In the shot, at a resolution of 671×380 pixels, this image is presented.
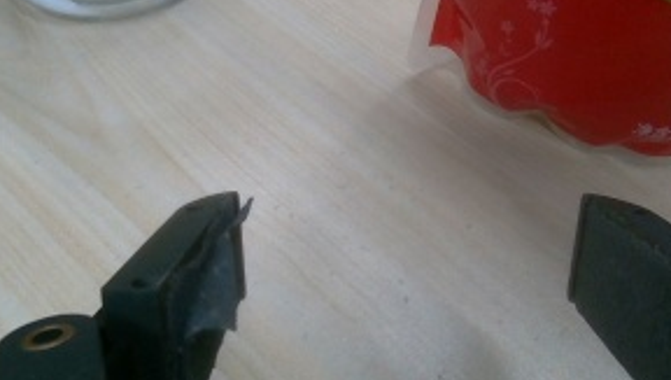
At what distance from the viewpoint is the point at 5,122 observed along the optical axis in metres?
0.162

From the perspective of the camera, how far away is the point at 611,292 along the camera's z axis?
81mm

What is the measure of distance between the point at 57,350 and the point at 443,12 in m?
0.136

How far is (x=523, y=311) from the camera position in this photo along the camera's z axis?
13.3 cm

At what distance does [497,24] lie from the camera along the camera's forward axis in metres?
0.132

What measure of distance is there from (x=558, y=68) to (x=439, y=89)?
4.9 centimetres

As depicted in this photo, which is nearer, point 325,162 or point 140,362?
point 140,362

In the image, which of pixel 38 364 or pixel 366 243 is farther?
pixel 366 243

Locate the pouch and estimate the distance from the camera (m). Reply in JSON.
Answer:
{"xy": [658, 38], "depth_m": 0.110}

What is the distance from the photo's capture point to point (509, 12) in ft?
0.414

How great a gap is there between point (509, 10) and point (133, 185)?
115mm

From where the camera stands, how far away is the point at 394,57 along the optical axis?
0.593 ft

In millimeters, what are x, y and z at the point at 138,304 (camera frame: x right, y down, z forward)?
(-24, 14, 63)

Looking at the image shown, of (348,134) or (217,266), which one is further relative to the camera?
(348,134)

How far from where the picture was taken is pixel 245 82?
6.79 inches

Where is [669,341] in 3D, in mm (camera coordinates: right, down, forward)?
(47, 21, 68)

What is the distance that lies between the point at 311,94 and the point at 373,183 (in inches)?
1.58

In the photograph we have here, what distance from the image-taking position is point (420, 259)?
14.0cm
